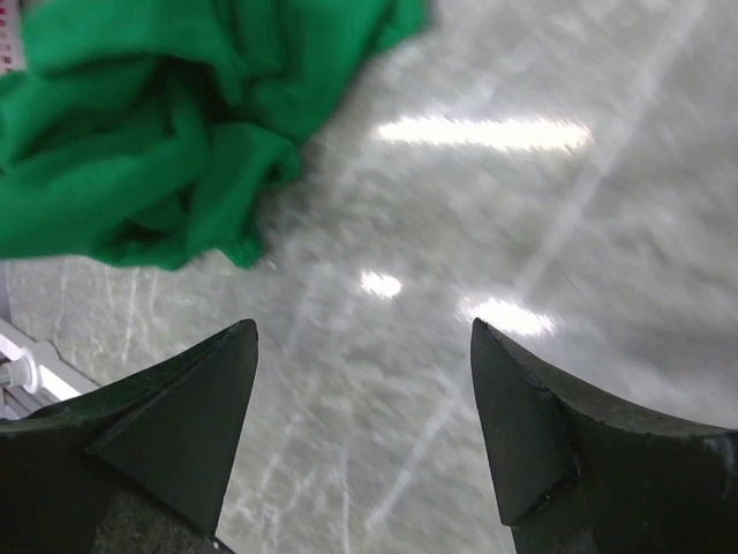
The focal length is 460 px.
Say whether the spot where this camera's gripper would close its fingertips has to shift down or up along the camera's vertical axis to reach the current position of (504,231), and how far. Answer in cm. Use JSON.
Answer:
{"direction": "up", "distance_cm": 3.8}

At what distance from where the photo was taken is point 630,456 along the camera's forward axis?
0.054 m

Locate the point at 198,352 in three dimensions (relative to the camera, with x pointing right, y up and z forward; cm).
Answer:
(-4.5, -1.9, 11.2)

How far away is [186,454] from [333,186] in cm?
17.8

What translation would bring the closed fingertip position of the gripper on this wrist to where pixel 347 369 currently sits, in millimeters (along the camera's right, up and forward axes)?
(-13, -37, 117)

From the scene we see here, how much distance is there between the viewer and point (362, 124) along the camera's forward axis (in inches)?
9.17

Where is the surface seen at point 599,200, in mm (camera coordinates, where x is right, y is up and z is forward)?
(86, 29, 176)

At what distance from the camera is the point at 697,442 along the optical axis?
0.043 meters

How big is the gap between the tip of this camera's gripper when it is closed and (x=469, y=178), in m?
0.095

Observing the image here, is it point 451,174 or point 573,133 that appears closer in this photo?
point 573,133

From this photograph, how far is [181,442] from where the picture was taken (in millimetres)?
94

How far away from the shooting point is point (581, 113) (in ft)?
0.571

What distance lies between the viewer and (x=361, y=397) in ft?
0.866

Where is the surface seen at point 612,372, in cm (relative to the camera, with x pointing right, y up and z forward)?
(9.5, -3.9, 18.3)

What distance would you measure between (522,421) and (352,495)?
0.726ft

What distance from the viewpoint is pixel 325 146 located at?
24.9 centimetres

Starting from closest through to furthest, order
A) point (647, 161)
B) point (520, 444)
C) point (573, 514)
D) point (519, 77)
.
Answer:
point (573, 514)
point (520, 444)
point (647, 161)
point (519, 77)

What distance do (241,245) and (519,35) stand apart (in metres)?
0.190

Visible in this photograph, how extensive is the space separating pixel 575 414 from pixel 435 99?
17.0 cm

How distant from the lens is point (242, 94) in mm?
232

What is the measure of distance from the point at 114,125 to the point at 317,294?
134mm

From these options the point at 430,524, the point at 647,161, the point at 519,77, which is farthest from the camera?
the point at 430,524

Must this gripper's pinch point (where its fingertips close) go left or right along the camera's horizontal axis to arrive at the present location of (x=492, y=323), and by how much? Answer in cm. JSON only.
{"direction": "right", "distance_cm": 5.8}

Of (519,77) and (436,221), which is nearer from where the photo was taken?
(519,77)

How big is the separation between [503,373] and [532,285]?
96 mm

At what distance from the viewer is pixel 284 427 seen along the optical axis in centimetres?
31.0

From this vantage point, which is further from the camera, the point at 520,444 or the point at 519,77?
the point at 519,77
